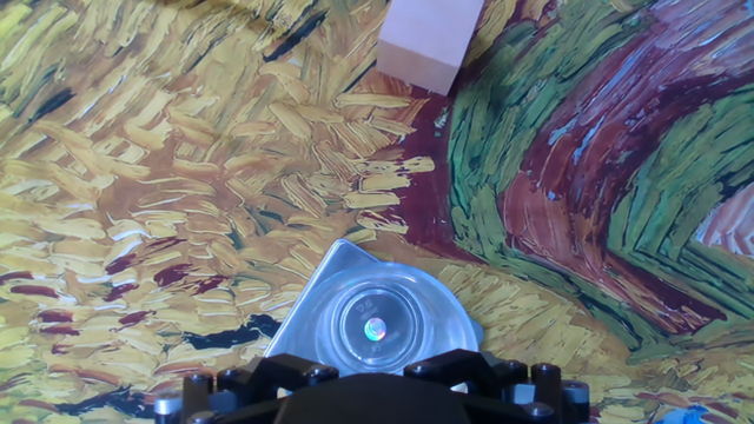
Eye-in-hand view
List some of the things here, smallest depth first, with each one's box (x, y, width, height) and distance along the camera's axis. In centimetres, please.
pink wooden block: [377, 0, 107, 95], 35.4 cm
clear plastic container: [265, 240, 216, 136], 38.3 cm

